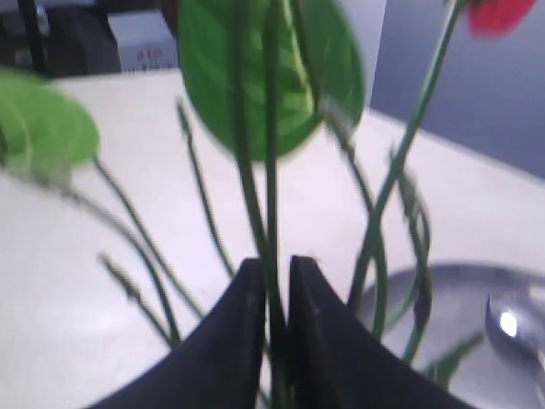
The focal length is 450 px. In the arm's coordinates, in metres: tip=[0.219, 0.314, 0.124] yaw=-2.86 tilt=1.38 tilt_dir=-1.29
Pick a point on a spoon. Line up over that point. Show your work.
Spoon: pixel (521, 332)
Spot straight below the gripper: below the picture
Offset right in the picture ~ 0.171 m
Offset up in the picture ~ 0.120 m
Picture right, in the arm's axes = (cos(yaw), sin(yaw)) = (cos(-2.86), sin(-2.86)) = (-0.961, -0.278)
Picture up, in the arm's axes = (-sin(yaw), cos(yaw)) = (0.278, -0.961)
Move = offset right * picture right + offset up * picture up = 0.171 * (-0.961, -0.278) + 0.120 * (0.278, -0.961) = (-0.131, -0.163) m
Target = tip + move = (0.219, 0.314) + (-0.131, -0.163) = (0.088, 0.151) m
Distance to move = sqrt((-0.131)**2 + (-0.163)**2) = 0.209 m
Lined up to begin with (within 0.02 m)? 0.209 >= 0.02, so no
